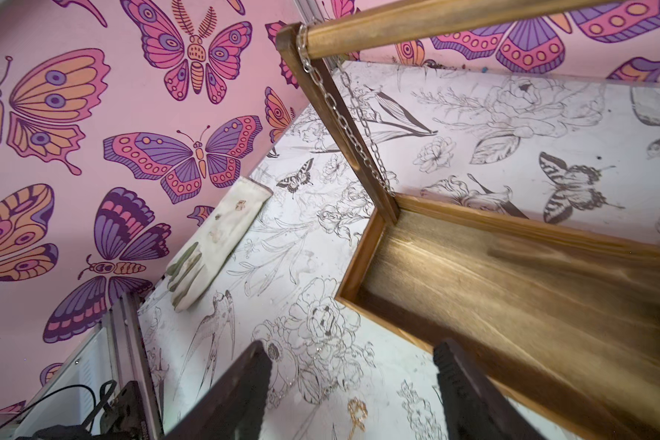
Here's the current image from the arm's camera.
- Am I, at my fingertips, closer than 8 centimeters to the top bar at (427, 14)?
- No.
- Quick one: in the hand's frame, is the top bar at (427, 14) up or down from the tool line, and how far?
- Up 11.2 centimeters.
